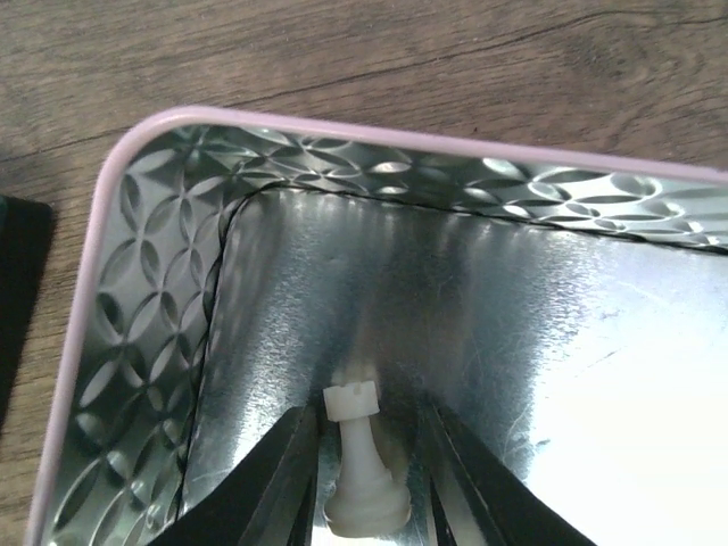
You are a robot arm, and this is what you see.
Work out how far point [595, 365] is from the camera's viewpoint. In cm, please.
9.7 cm.
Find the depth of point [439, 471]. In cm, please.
8.5 cm.
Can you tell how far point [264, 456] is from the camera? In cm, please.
7.0 cm.
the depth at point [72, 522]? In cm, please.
6.3 cm.
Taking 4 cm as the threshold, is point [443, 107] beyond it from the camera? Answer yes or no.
Yes.
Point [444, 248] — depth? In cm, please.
10.0 cm.
